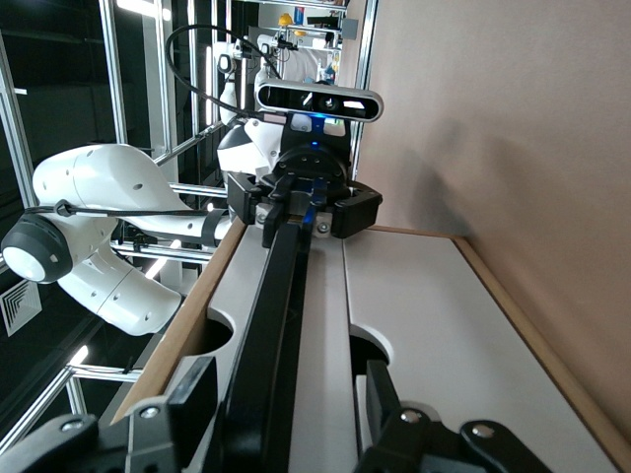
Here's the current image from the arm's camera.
distant one of pixel (x=513, y=283), pixel (x=339, y=181): pixel (x=339, y=181)
nearest to cam (pixel (x=603, y=24)|pixel (x=325, y=367)): pixel (x=325, y=367)
camera depth of pixel (x=615, y=296) (mm): 174
farther item, pixel (x=572, y=286) vs pixel (x=78, y=400): pixel (x=78, y=400)
true distance pixel (x=339, y=181) to pixel (x=513, y=283) (mm): 147
pixel (x=78, y=400) → pixel (x=603, y=24) length (mm): 2435
